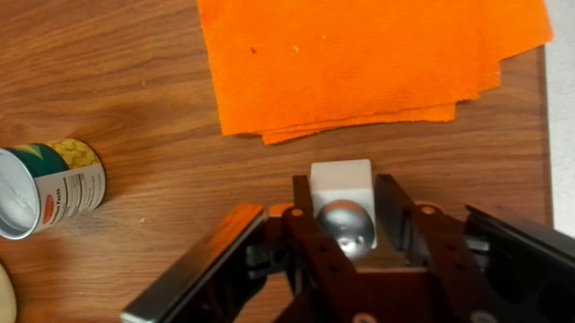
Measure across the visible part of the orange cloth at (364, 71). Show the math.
Actual size ≈ 17.0 cm
Opposite edges: (211, 71), (499, 71)
Apparent size = 499 - 211 = 288 px
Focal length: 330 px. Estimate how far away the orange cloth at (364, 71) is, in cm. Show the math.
Distance = focal length · actual size / apparent size = 330 · 17.0 / 288 = 19.5 cm
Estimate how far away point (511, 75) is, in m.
0.179
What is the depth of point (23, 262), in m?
0.328
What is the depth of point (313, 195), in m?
0.160
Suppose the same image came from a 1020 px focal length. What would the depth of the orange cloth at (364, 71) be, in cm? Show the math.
Distance = focal length · actual size / apparent size = 1020 · 17.0 / 288 = 60.2 cm
